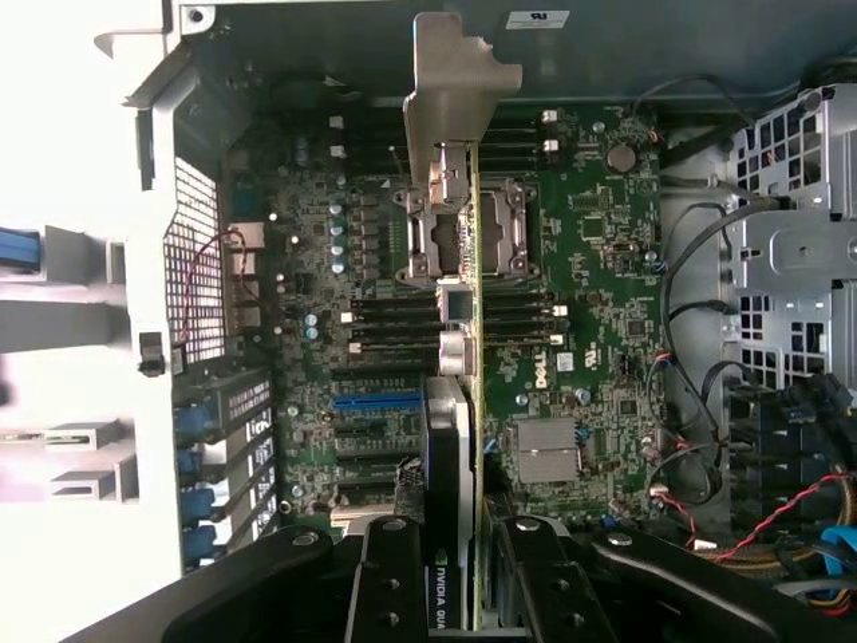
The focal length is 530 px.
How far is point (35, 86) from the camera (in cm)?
38.2
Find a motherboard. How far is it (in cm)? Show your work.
Position in the image: (362, 275)
Endpoints: (238, 324), (657, 307)
Apparent span = sqrt((657 - 238)^2 + (324 - 307)^2) = 419 px
Physical span ≈ 29.9 cm
Distance = focal length * physical span / apparent span = 530 * 29.9 / 419 = 37.8 cm
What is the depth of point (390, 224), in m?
0.376
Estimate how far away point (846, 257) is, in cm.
30.8
